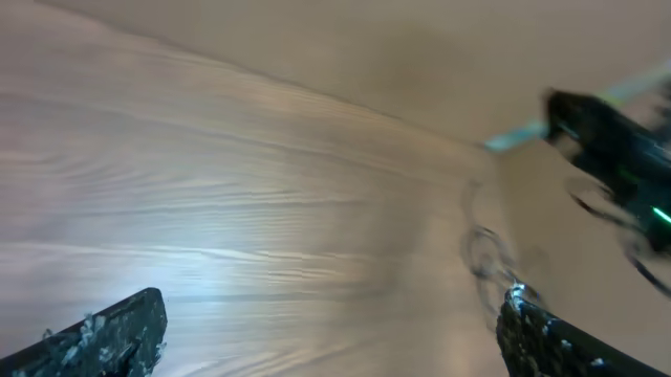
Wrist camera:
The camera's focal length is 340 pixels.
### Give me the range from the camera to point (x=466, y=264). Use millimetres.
That's 890 mm.

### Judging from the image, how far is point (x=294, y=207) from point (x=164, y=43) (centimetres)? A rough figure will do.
Estimated: 38 cm.

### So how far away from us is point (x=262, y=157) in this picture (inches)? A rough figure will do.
Point (x=262, y=157) sits about 26 in away.

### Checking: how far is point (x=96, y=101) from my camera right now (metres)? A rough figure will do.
Roughly 0.52 m.

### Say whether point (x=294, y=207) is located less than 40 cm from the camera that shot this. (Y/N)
N.

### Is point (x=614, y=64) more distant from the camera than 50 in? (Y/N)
N.

